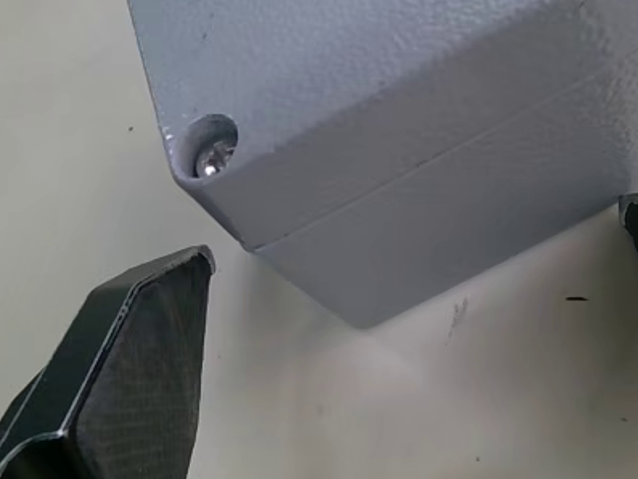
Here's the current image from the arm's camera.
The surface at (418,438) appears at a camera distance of 4.3 inches.
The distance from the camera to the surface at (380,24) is 2.7 inches.
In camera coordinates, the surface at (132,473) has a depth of 2.8 inches.
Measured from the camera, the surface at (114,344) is 2.9 inches away.
